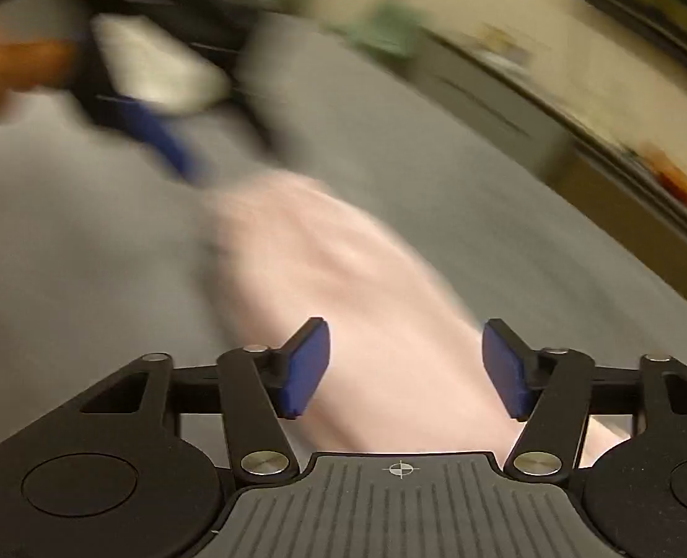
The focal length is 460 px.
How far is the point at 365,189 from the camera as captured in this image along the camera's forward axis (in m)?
0.410

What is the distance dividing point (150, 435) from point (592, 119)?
1.609 metres

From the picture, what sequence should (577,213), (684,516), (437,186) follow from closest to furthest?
(684,516) < (437,186) < (577,213)

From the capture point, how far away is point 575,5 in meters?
1.372

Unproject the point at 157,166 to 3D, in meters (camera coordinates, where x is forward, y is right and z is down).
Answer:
(0.322, -0.141, -0.080)

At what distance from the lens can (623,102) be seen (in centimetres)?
123.9

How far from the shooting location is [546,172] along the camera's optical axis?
53.80 inches

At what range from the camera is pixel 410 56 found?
177.5 centimetres

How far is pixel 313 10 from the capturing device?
6.930ft

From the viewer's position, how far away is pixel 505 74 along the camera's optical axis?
1379 millimetres

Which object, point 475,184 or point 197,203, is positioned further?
point 475,184

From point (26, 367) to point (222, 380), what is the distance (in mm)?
157

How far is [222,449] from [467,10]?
1962mm

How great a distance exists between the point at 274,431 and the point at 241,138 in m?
0.366

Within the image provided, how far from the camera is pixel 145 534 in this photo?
49mm

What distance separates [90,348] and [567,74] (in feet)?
5.887

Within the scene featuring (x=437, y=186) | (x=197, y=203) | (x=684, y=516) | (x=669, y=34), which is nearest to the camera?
(x=684, y=516)

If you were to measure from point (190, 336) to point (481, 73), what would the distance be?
1480mm

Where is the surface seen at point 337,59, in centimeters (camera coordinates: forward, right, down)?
(68.9, -1.6, -35.0)

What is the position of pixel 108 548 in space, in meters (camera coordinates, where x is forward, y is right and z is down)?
(0.046, -0.031, 0.034)

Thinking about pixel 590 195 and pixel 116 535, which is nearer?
pixel 116 535

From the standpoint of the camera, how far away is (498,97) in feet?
4.585

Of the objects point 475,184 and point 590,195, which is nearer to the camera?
point 475,184
